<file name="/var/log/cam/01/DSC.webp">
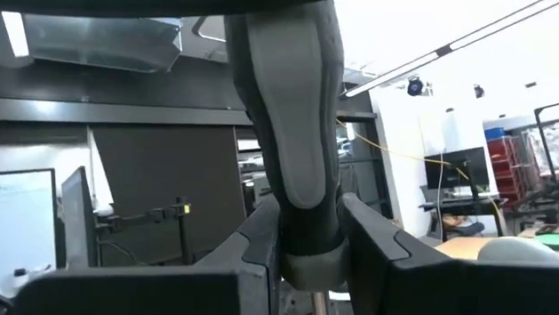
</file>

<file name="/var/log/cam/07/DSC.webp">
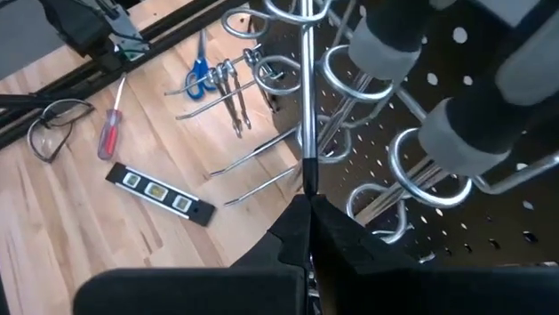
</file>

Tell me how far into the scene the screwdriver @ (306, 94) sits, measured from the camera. 0.3 ft.
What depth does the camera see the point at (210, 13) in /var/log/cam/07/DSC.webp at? 2.2 ft.
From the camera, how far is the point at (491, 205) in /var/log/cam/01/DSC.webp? 8.2 ft.
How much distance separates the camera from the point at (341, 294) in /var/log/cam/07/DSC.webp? 0.2 ft.
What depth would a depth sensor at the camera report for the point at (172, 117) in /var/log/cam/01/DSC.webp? 10.7 ft.
